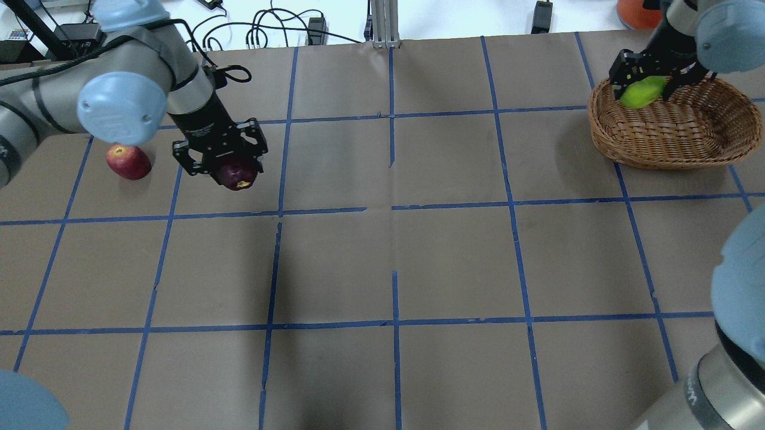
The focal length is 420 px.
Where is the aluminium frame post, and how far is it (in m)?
(384, 13), 0.972 m
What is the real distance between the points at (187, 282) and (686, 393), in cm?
81.2
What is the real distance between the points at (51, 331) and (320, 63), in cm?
81.9
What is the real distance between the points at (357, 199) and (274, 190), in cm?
18.3
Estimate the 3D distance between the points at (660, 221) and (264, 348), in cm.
81.3
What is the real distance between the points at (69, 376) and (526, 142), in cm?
103.3
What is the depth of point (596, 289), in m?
0.794
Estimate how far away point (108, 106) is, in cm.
41.8
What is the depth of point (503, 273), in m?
0.813
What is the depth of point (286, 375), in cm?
75.6
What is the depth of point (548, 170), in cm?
90.3
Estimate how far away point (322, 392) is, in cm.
74.2
